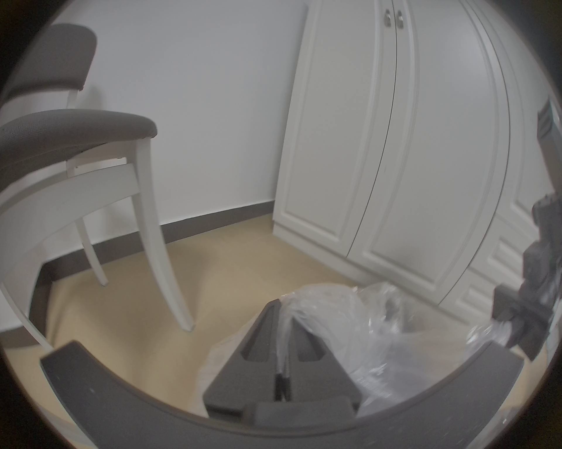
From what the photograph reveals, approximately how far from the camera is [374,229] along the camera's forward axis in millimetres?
460

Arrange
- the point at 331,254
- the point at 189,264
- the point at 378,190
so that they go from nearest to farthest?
the point at 378,190 < the point at 189,264 < the point at 331,254

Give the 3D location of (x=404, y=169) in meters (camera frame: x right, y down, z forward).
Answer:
(0.367, -0.165, 0.351)

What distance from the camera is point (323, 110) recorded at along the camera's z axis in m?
0.456

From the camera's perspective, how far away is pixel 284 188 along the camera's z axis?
67.5 centimetres

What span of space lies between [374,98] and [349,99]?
0.085 m

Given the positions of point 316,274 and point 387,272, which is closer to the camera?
point 387,272

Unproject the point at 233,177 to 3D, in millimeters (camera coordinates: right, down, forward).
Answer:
(-238, -243, 727)

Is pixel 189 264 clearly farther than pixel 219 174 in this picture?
No

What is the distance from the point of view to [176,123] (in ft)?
1.388

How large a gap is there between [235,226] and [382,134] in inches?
30.95

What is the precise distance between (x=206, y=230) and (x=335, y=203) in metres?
0.619

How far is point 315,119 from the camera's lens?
487 mm

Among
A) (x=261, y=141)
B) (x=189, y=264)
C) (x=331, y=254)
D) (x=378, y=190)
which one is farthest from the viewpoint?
(x=261, y=141)

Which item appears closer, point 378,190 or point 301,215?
point 378,190

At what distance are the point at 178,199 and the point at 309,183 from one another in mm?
548

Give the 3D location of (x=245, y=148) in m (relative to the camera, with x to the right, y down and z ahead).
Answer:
(-0.177, -0.390, 0.699)

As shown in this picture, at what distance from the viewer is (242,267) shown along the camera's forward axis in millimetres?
555

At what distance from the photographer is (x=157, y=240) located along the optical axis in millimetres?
194

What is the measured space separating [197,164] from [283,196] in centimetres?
40.4

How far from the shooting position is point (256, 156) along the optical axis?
0.774 m

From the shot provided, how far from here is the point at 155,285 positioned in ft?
1.259

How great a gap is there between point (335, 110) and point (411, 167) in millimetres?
314
